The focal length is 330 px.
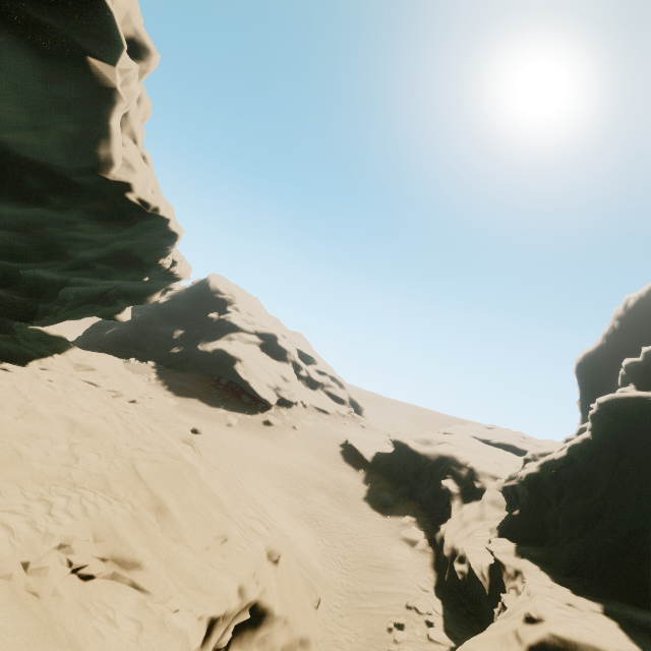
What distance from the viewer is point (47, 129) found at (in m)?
6.07

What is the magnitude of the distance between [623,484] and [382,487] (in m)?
24.6

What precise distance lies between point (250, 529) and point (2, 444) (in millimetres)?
5666

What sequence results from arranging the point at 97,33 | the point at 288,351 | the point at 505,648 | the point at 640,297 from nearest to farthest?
the point at 97,33
the point at 505,648
the point at 640,297
the point at 288,351

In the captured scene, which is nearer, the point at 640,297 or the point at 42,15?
the point at 42,15

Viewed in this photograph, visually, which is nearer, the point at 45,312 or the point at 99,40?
the point at 99,40

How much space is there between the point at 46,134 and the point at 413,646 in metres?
23.3

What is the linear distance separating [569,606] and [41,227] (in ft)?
63.3

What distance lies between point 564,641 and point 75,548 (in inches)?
463

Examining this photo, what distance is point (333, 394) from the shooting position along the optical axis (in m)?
62.8

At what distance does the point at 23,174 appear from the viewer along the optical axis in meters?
7.14

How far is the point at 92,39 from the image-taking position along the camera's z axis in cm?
402

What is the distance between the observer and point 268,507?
23.6m

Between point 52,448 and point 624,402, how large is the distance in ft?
64.6

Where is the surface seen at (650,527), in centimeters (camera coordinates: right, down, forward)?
(1117, 694, 1119)

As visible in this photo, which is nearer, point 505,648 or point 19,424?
point 19,424

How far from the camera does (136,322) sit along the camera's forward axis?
193 feet

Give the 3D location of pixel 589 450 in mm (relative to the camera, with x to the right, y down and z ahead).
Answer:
(11486, 5422, 14164)

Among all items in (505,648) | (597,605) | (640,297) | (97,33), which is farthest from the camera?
(640,297)

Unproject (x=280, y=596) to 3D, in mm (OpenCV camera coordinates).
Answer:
(-1089, 6519, 7828)

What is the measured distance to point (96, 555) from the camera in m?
5.31

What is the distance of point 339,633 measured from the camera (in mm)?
16047

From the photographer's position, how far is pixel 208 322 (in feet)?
195
